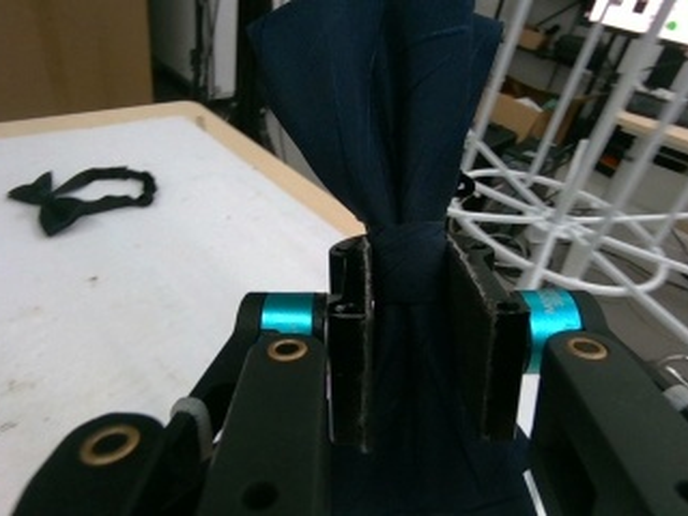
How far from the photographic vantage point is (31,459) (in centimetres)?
29.1

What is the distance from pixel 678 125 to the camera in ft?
3.935

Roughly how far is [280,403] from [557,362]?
40 mm

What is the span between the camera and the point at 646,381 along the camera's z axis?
61 millimetres

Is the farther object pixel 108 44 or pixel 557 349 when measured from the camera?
pixel 108 44

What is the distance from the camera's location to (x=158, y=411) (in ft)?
1.076

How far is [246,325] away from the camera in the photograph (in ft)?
0.280

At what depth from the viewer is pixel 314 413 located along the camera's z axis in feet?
0.189

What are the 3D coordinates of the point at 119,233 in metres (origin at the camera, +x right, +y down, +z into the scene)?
(-0.226, -0.025, 0.476)

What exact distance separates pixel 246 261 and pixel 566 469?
42.8cm

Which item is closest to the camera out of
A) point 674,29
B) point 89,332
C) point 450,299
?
point 450,299

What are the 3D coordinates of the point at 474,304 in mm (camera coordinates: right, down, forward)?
(24, 9, 86)

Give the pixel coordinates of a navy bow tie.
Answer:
[394,140]

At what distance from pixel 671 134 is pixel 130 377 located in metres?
1.313

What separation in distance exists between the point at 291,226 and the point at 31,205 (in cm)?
26.6

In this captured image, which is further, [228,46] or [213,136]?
[228,46]

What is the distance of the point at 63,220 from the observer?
0.453 m

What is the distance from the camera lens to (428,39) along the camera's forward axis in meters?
0.090
